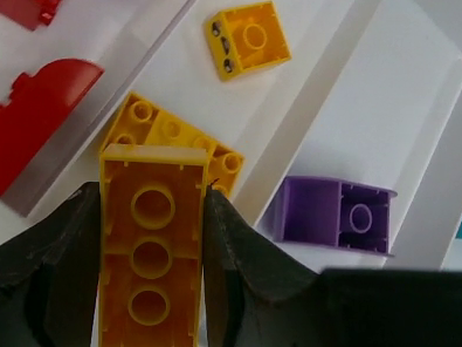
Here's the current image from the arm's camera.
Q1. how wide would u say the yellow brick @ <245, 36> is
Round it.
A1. approximately 0.04 m

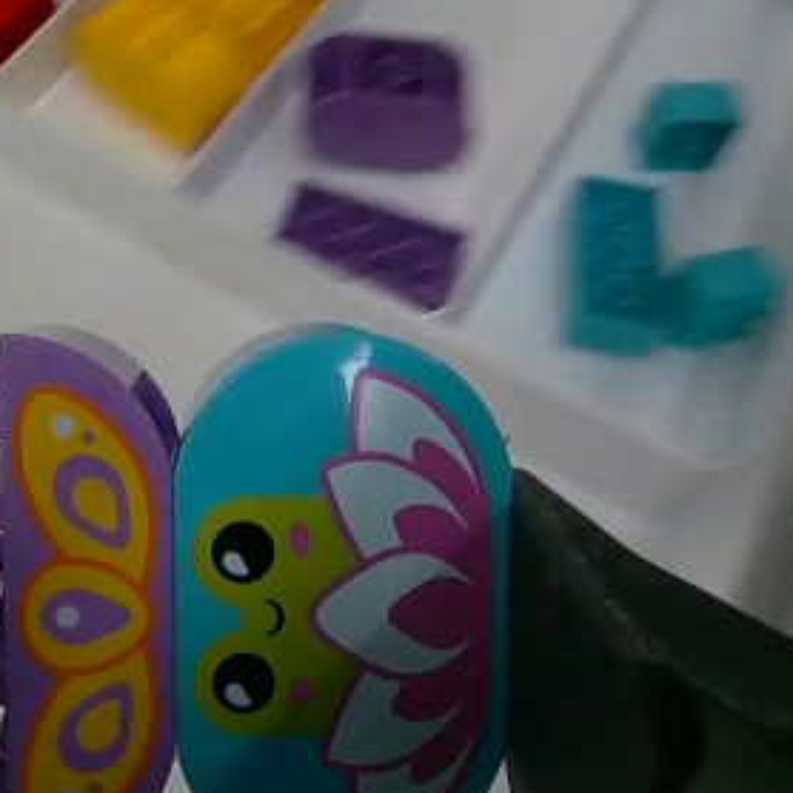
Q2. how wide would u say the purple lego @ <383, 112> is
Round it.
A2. approximately 0.06 m

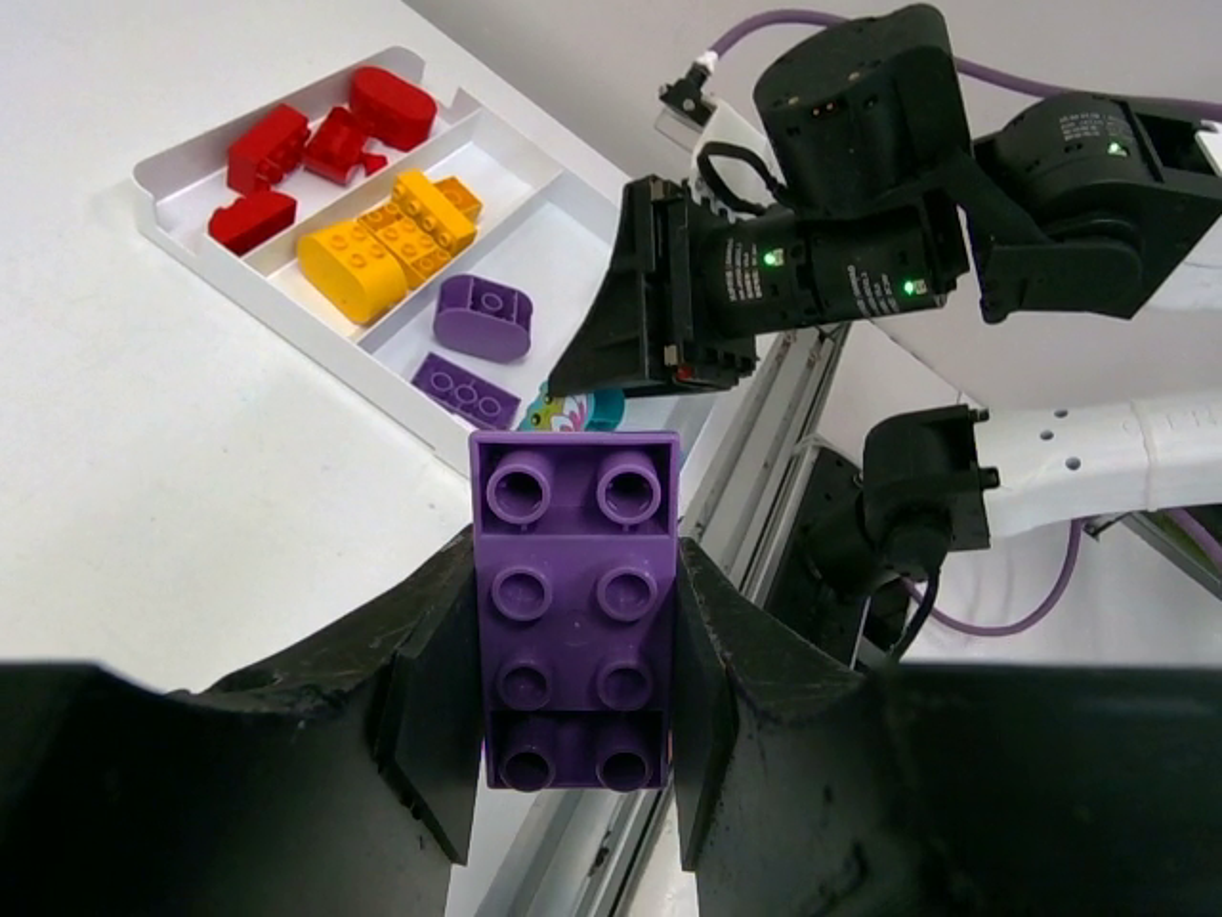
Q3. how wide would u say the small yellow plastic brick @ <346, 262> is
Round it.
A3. approximately 0.06 m

